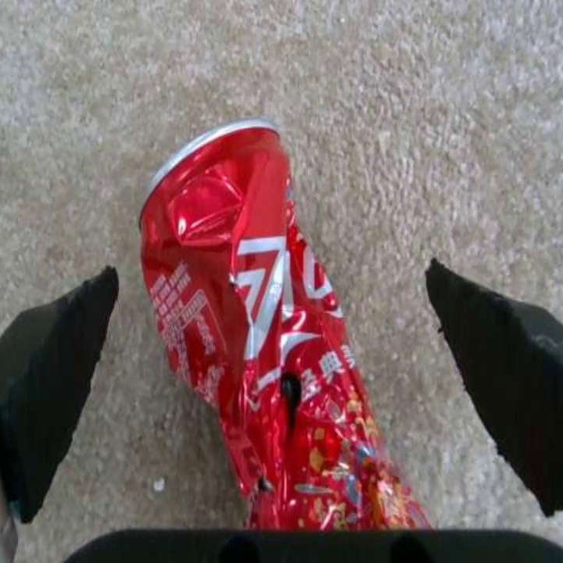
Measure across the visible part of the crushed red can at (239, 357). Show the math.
Real span: about 5.7 cm
Edge pixels: (183, 379), (343, 319)
Span in the image = sqrt((343 - 183)^2 + (379 - 319)^2) = 171 px
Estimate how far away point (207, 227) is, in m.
0.10
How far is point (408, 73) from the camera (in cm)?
18.6
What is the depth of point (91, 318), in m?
0.11
